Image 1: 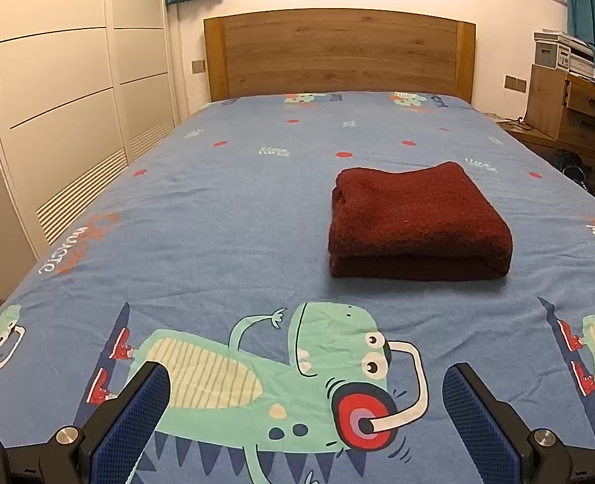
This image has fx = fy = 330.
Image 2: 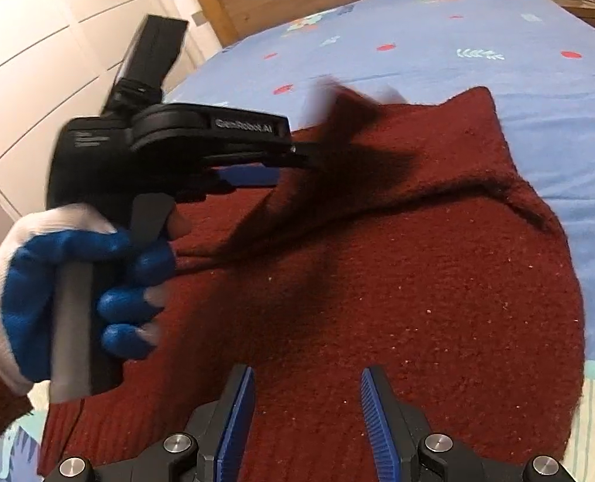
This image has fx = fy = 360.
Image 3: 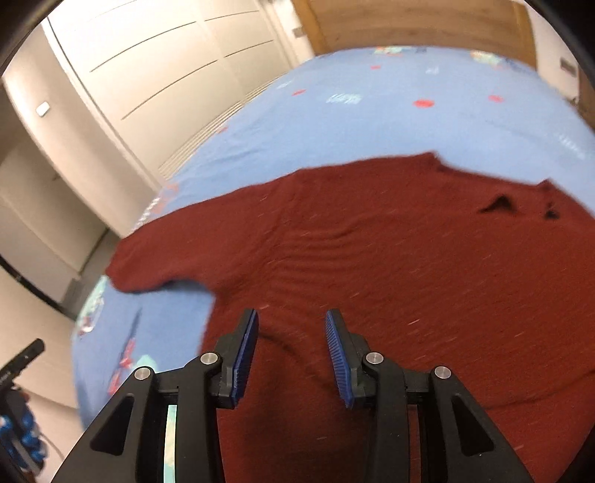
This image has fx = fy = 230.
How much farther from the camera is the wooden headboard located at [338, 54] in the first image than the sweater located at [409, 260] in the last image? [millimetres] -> 1525 millimetres
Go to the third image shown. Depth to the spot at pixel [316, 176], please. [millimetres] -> 262 millimetres
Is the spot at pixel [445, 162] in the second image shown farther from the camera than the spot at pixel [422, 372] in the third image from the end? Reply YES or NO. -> YES
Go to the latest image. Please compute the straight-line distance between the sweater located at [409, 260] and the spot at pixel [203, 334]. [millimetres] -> 188 millimetres
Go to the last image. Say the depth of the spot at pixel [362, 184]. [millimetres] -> 229 millimetres
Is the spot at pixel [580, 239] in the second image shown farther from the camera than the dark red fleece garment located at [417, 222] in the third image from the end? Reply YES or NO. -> NO
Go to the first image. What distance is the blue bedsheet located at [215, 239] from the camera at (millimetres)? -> 423 millimetres
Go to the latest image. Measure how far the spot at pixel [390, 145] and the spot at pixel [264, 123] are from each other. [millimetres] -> 328 millimetres
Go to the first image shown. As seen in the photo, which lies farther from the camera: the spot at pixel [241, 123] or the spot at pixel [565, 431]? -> The spot at pixel [241, 123]
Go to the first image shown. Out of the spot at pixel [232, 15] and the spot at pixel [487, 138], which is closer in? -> The spot at pixel [487, 138]
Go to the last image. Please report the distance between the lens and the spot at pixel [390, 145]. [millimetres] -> 278 millimetres
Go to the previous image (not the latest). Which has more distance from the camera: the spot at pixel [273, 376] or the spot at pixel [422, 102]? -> The spot at pixel [422, 102]
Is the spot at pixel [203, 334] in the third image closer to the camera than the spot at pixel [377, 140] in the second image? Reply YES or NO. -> YES
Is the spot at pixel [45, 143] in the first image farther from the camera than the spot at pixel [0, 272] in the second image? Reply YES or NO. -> YES
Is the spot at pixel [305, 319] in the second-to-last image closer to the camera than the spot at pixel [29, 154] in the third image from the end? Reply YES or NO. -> YES
